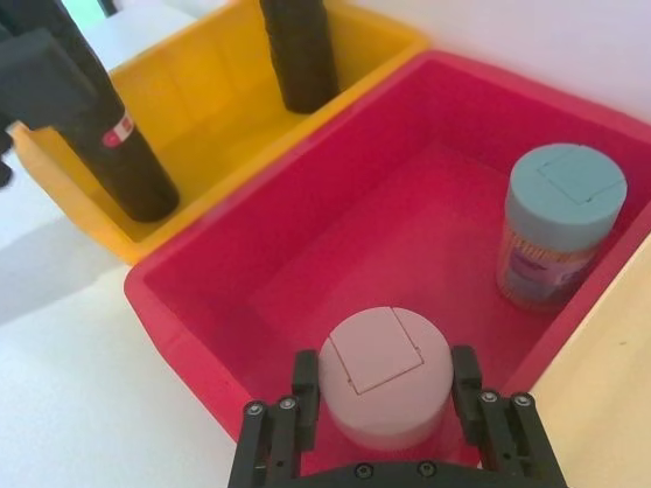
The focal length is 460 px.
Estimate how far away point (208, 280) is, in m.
0.250
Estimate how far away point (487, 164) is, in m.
0.311
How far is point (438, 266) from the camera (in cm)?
28.6
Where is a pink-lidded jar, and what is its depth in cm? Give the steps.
Position in the image: (383, 403)
Edge pixels: (386, 306), (386, 451)
Span in the image = 451 − 306 = 145 px
Physical span ≈ 4.7 cm
Distance from the camera = focal length × physical span ÷ span in the image = 460 × 4.7 ÷ 145 = 14.9 cm
